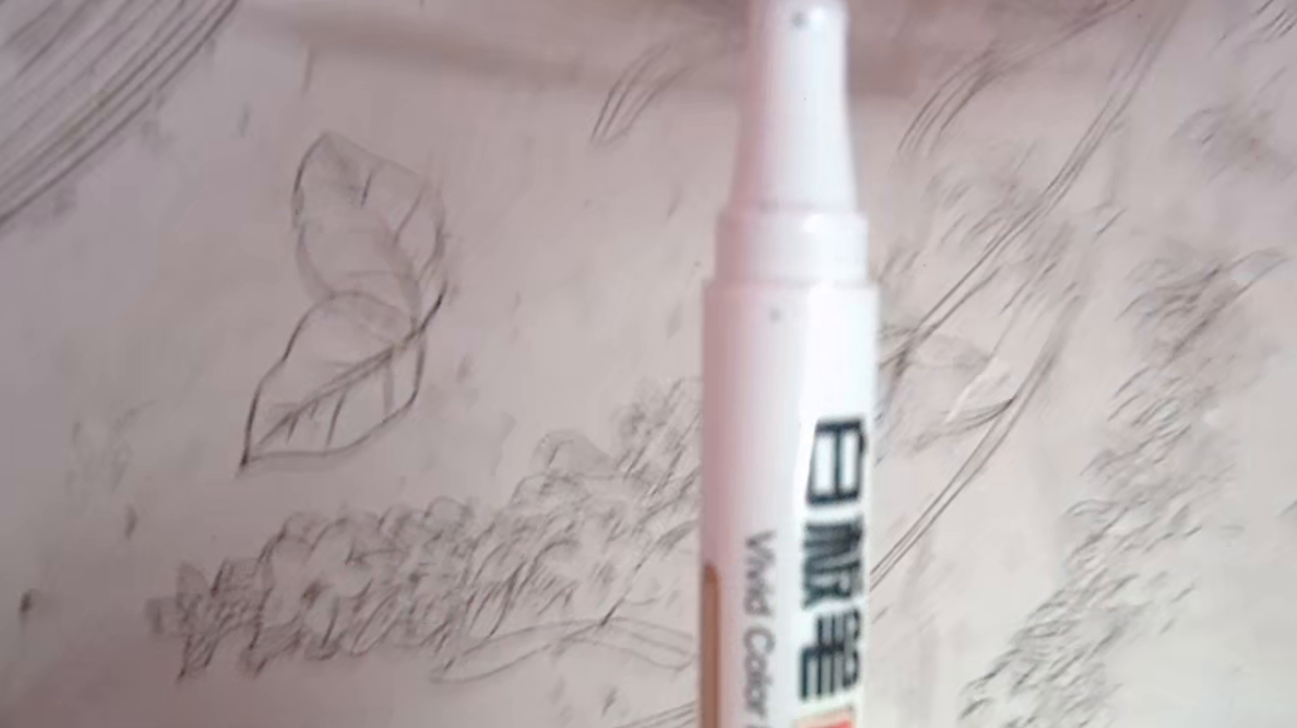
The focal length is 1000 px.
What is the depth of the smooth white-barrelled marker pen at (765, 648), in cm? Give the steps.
True size ≈ 1.2 cm
Edge pixels: (702, 647), (860, 651)
Apparent size = √((860 - 702)² + (651 - 647)²) = 158 px
Depth = focal length · true size / apparent size = 1000 · 1.2 / 158 = 7.6 cm
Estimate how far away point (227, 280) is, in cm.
19.6
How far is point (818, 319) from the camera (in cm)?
7.4
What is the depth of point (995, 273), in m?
0.24
